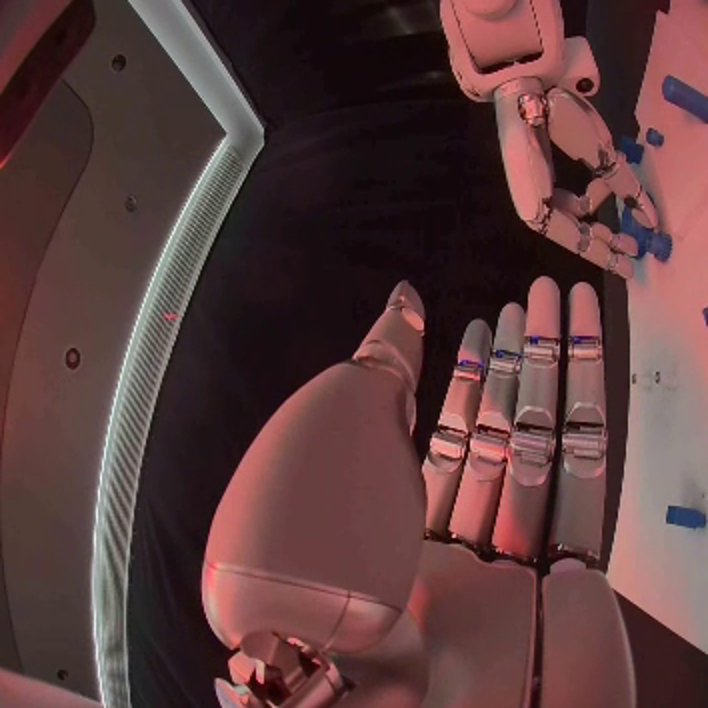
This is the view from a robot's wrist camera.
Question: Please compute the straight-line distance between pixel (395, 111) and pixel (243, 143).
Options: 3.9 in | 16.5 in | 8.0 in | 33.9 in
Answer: 33.9 in

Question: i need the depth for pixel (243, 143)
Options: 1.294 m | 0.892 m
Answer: 1.294 m

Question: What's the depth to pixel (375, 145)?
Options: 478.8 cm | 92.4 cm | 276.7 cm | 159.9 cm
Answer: 92.4 cm

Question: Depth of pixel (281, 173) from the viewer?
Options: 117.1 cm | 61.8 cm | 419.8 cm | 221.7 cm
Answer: 117.1 cm

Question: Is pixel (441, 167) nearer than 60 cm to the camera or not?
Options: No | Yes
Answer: No

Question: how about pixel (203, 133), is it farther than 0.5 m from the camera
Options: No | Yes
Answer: Yes

